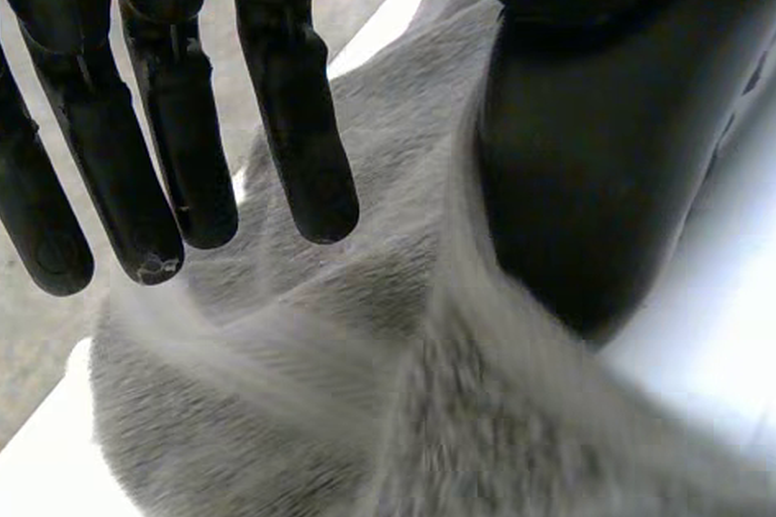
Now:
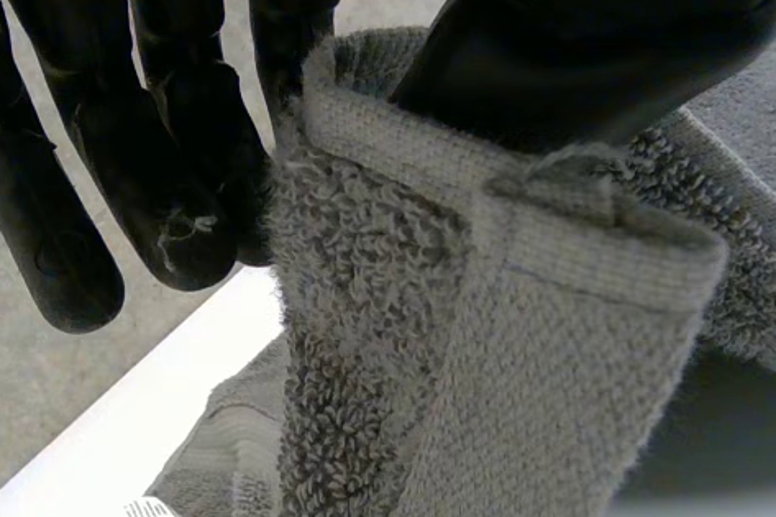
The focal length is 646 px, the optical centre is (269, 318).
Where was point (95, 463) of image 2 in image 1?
[47, 471]
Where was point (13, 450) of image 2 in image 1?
out of view
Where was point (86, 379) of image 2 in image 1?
[28, 377]
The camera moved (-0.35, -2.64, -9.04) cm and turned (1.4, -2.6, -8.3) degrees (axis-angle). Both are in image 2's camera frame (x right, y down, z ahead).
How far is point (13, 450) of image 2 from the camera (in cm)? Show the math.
Same point in image 1: out of view, so can't triangulate
Estimated depth ≈ 64.1 cm
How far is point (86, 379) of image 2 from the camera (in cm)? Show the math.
Same point in image 1: (28, 377)
Lens distortion: small
Corrected for the turn = (28, 377) rotated by (-1.4, 2.6, 8.3) degrees = (53, 359)
Shift in x = 53 - 86 = -33 px
Pixels from centre = 53 - 269 = -216 px
Depth = (focal length × move right - pixels from centre × move ahead) / shift = (646 × (-0.35) - (-216) × (-9.04)) / (-33) = (-226.1 - 1952.64) / (-33) = -2178.74 / (-33) = 66.0 cm
